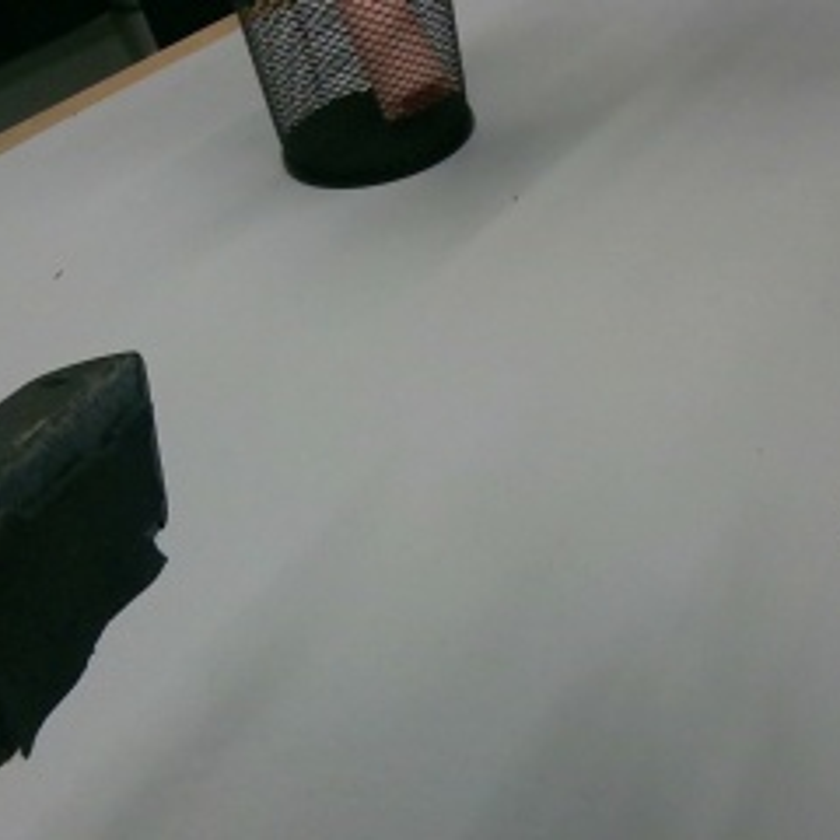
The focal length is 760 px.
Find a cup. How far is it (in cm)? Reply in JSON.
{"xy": [358, 89], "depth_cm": 29.3}
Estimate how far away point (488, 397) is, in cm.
20.6
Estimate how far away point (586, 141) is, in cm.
29.9
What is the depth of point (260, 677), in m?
0.158
